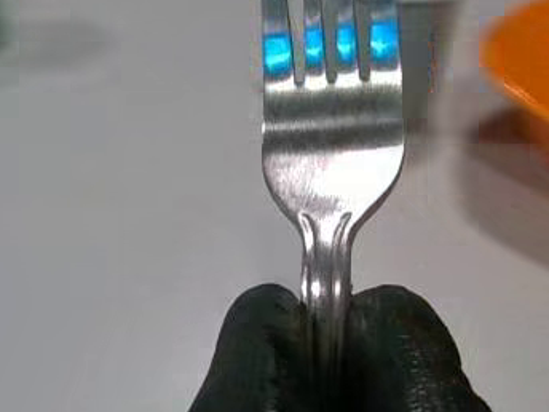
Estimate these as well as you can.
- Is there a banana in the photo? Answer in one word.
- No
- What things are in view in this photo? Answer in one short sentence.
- A metal fork with blue marks on its tines, two dark gripper fingers, part of an orange object and a pale grey surface are in view.
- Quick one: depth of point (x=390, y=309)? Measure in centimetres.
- 9cm
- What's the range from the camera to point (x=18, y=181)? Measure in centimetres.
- 33cm
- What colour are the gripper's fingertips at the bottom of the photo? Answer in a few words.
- Black
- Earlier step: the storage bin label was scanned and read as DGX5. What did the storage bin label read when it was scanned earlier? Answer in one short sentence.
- The storage bin label read DGX5.
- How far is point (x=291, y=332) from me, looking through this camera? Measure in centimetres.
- 8cm
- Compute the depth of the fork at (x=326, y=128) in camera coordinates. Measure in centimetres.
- 12cm
